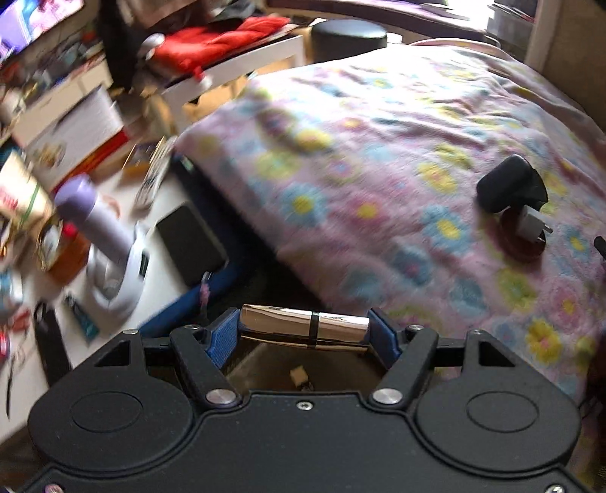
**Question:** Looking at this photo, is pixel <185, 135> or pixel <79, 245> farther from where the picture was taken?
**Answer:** Pixel <185, 135>.

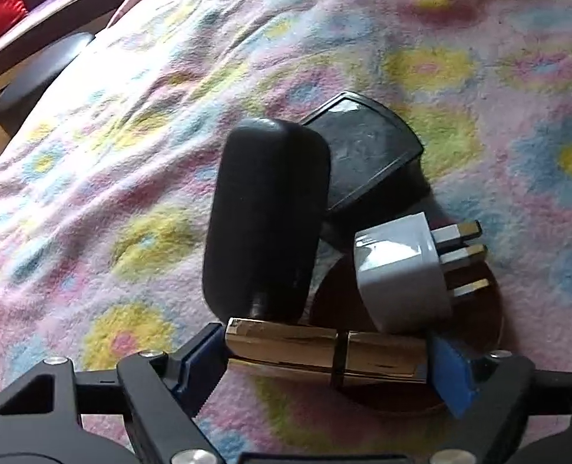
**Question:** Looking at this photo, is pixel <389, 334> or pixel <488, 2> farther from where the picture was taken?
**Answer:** Pixel <488, 2>.

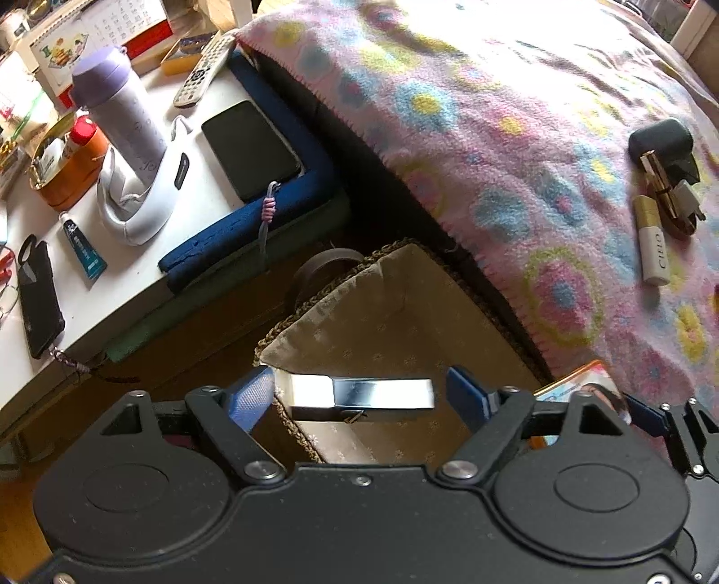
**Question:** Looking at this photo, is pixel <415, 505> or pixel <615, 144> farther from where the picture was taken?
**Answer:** Pixel <615, 144>.

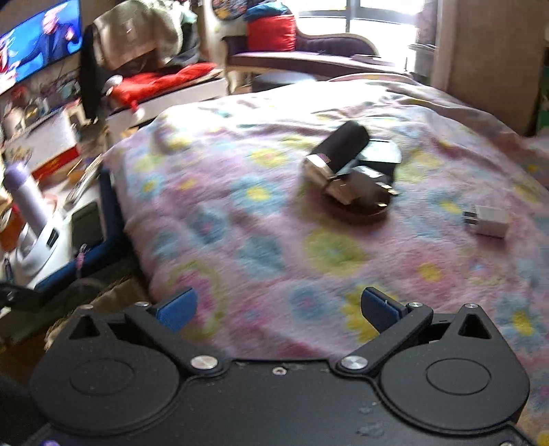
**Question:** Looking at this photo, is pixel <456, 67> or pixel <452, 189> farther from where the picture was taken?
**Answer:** Pixel <456, 67>.

